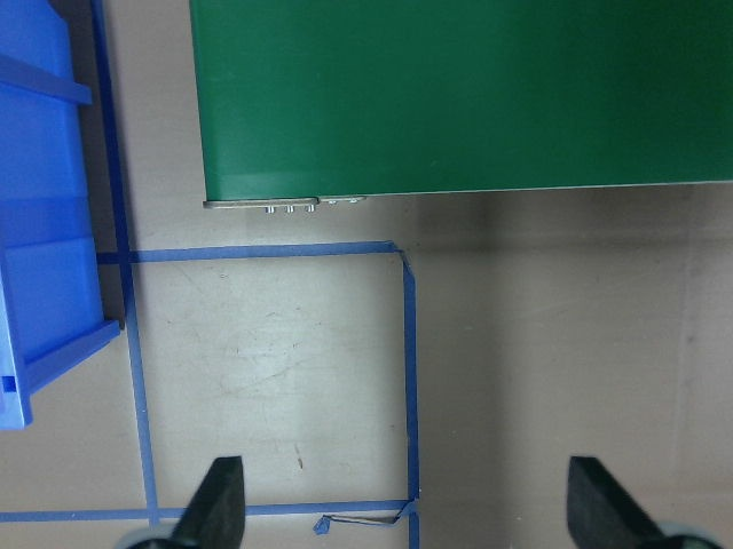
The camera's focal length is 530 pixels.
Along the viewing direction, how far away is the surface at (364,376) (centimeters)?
It's about 46.7 centimeters away.

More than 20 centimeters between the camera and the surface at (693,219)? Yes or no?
Yes.

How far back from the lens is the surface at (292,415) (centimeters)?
47.3 centimeters, roughly.

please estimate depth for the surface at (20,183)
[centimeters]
Maybe 34.8 centimeters.

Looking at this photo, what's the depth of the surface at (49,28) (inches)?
15.2 inches or so.

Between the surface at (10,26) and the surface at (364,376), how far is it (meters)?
0.361 meters

